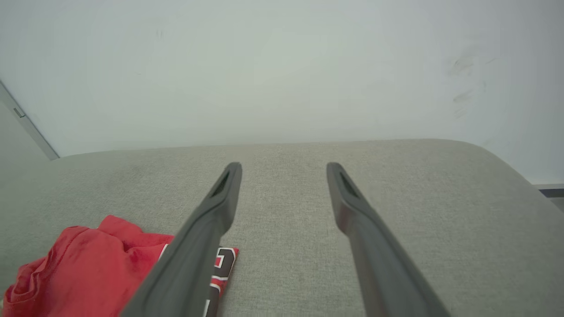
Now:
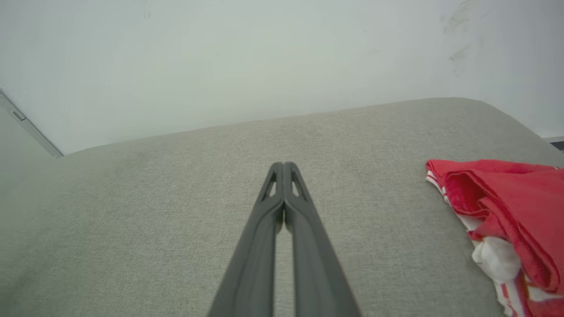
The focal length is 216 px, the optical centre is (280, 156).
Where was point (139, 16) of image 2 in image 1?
[152, 31]
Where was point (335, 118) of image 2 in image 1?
[336, 151]
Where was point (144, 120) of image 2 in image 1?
[144, 130]
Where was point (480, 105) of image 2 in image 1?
[479, 152]
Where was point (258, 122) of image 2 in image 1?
[258, 146]
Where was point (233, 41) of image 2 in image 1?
[241, 64]
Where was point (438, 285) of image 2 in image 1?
out of view
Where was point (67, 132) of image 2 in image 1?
[65, 133]
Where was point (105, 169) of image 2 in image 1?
[98, 180]
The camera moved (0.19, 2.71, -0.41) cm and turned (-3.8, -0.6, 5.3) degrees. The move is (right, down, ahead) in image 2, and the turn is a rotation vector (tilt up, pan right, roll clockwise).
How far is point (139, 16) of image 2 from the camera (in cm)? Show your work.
Match in image 1: (152, 31)
Lens distortion: small
Corrected for the turn = (152, 31) rotated by (3.8, 0.6, -5.3) degrees = (138, 25)
Parallax in y = 25 − 16 = 9 px, too small to triangulate
Estimated depth ≈ 52.5 cm
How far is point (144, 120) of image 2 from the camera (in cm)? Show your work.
Match in image 1: (144, 130)
Lens distortion: small
Corrected for the turn = (144, 130) rotated by (3.8, 0.6, -5.3) degrees = (144, 128)
Parallax in y = 128 − 120 = 8 px, too small to triangulate
Estimated depth ≈ 70.9 cm
